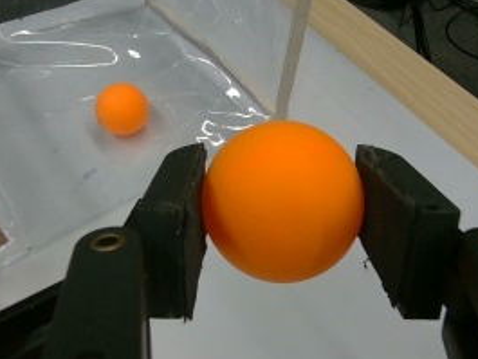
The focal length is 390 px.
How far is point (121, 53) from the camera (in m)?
0.365
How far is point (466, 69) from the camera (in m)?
1.358
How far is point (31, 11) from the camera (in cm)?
38.1
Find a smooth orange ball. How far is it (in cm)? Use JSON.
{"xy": [123, 101], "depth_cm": 29.2}
